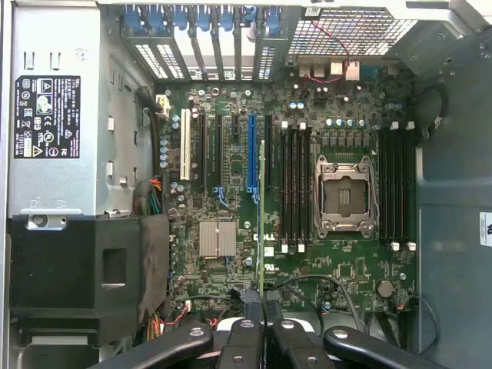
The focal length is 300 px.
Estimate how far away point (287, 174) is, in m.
0.38
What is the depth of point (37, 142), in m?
0.23
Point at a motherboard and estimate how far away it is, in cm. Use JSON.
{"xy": [337, 140], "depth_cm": 38.1}
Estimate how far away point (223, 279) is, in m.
0.37
